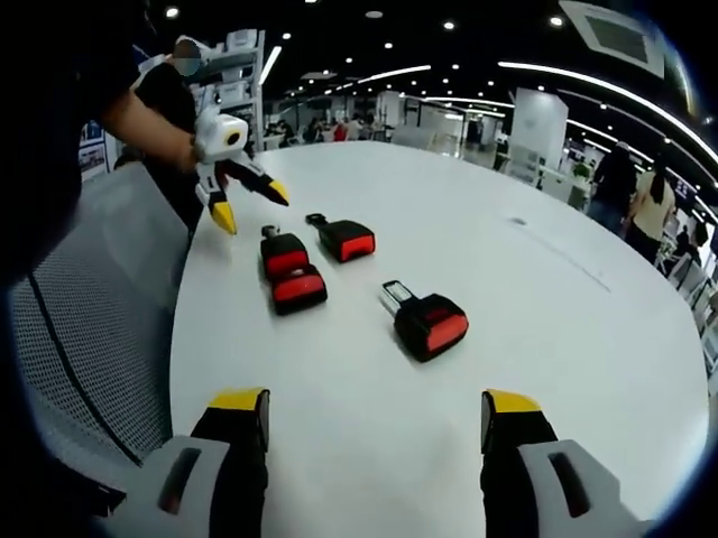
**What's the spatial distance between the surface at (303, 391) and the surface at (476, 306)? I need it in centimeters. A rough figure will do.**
19 cm

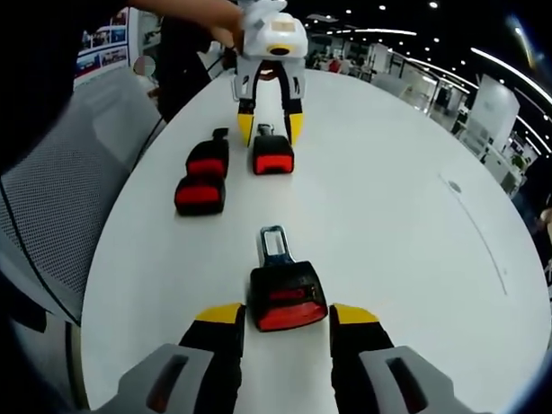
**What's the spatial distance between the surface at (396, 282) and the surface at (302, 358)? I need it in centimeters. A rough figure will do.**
12 cm

